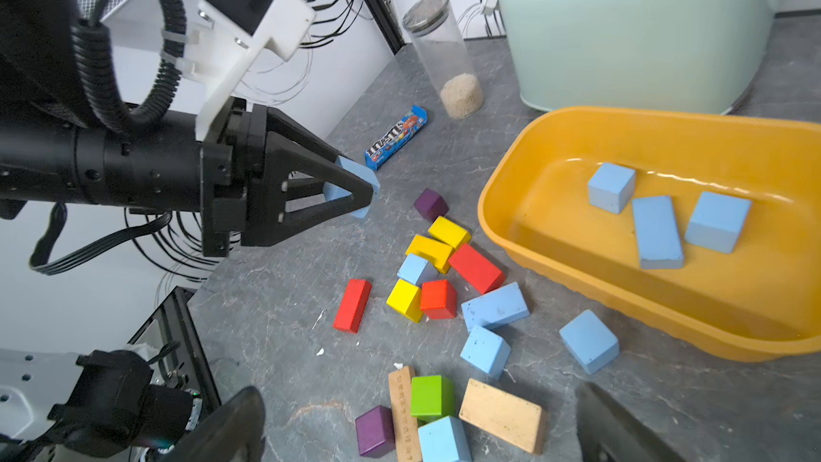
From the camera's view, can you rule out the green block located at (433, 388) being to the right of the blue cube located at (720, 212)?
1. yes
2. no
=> 1
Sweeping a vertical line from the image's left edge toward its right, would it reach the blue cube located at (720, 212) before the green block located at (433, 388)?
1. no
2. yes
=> 1
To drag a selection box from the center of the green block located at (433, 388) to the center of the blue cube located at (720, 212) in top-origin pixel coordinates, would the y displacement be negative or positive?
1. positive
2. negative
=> 2
